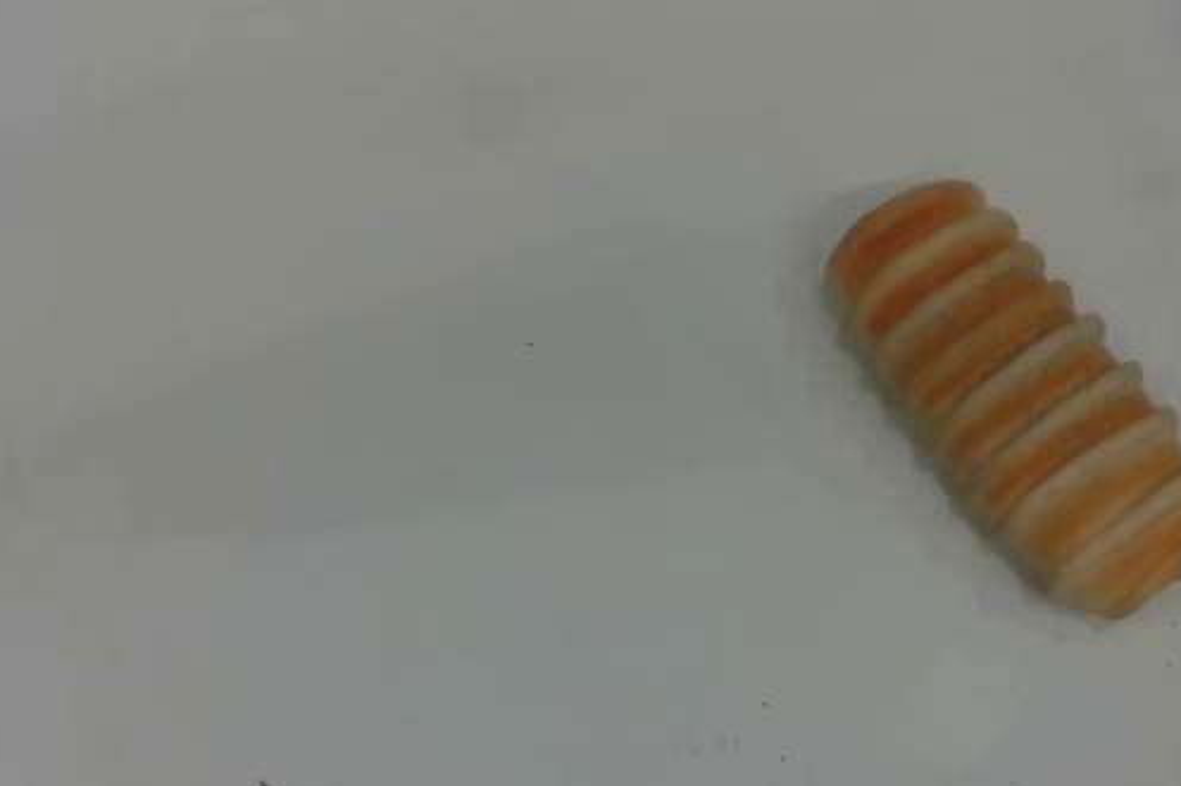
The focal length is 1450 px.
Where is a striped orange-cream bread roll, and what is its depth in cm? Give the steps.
Pixel: (1044, 429)
Endpoints: (876, 207), (1167, 584)
Apparent span = sqrt((1167 - 876)^2 + (584 - 207)^2) = 476 px
Physical span ≈ 14.6 cm
Depth = focal length * physical span / apparent span = 1450 * 14.6 / 476 = 44.5 cm
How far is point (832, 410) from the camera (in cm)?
47.5
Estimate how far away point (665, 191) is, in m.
0.49
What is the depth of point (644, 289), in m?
0.49
